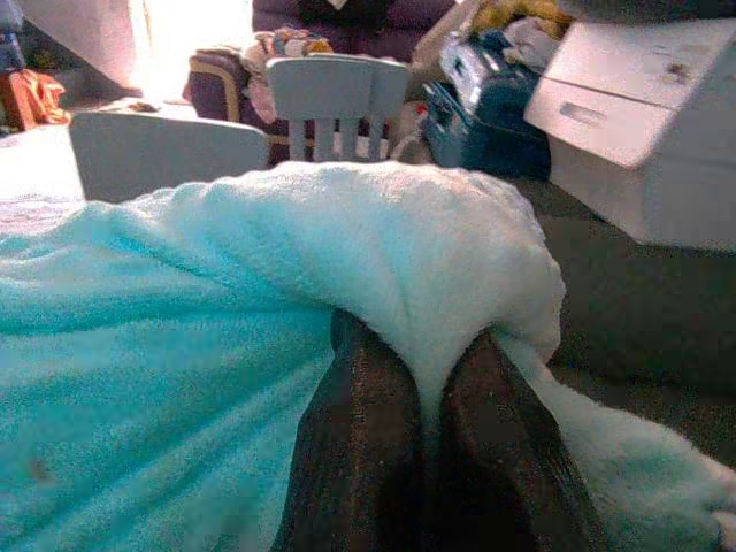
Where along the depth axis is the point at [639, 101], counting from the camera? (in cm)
67.7 cm
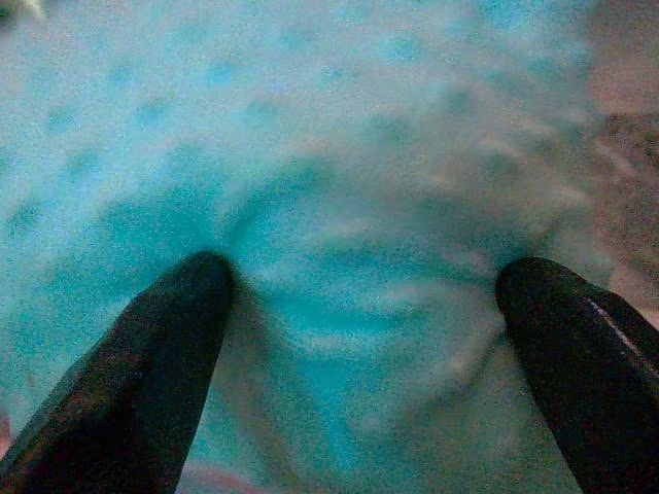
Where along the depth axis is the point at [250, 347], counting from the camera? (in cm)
9.8 cm
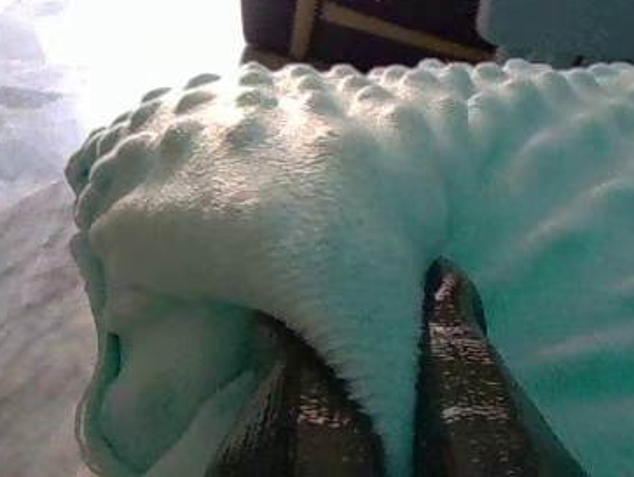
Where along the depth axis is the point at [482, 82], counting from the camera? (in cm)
16.5 cm
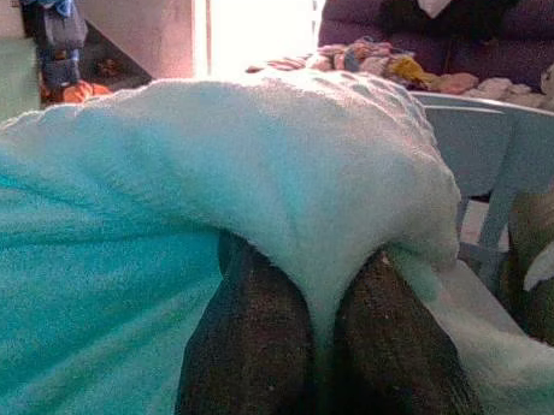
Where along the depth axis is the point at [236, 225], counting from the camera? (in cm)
7.9 cm
